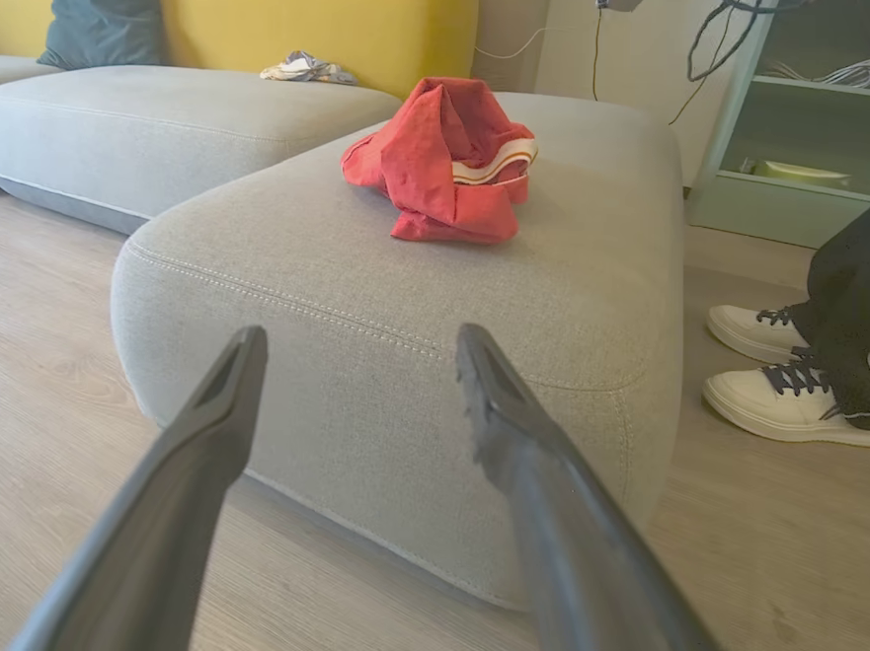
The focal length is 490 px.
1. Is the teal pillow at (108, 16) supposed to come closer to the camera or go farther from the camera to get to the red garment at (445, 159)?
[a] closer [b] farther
[a]
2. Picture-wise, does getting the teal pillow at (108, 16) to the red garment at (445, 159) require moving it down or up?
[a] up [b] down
[b]
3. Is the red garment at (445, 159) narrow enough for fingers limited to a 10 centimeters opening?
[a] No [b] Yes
[a]
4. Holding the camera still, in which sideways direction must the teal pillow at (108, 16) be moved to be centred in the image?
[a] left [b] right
[b]
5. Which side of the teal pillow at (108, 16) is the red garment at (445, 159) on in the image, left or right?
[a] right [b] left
[a]
